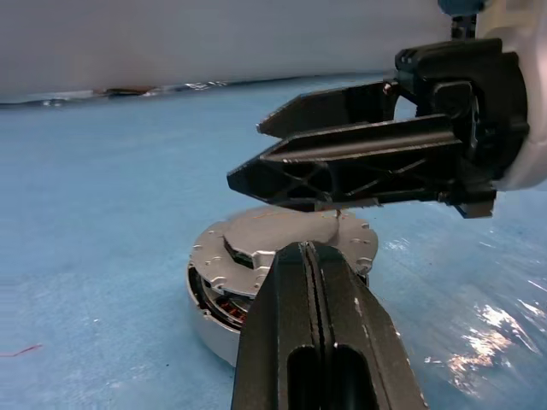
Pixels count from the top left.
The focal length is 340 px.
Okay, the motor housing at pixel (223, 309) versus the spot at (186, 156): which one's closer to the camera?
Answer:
The motor housing at pixel (223, 309)
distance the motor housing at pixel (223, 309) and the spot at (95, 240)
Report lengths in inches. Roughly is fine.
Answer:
About 5 inches
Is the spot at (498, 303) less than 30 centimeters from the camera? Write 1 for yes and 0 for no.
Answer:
1
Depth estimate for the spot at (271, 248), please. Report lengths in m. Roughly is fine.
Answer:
About 0.14 meters
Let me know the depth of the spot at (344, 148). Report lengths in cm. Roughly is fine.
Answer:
About 10 centimeters
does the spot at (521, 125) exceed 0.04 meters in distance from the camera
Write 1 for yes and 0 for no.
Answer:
1
